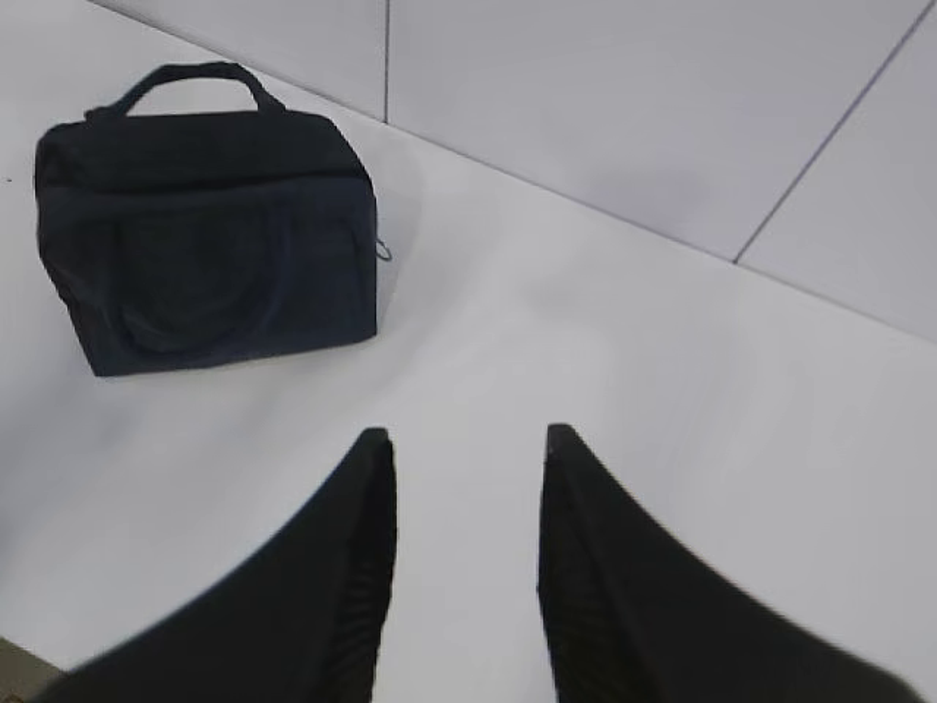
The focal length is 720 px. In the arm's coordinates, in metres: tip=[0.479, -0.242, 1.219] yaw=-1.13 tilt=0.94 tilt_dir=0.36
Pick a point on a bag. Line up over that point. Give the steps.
Bag: pixel (210, 240)
Where the gripper would land: (385, 670)
Error right in the picture ≈ -0.137 m
Error up in the picture ≈ 0.262 m
Picture right, in the arm's axes = (cos(yaw), sin(yaw)) = (cos(-1.13), sin(-1.13)) = (0.427, -0.904)
Picture up, in the arm's axes = (-sin(yaw), cos(yaw)) = (0.904, 0.427)
Move = error right × picture right + error up × picture up = -0.137 × (0.427, -0.904) + 0.262 × (0.904, 0.427) = (0.178, 0.236) m
Goal = tip + move = (0.479, -0.242) + (0.178, 0.236) = (0.657, -0.006) m
Distance to move = √(0.178² + 0.236²) = 0.296 m
Lined up already (within 0.02 m)? 0.296 ≥ 0.02, so no
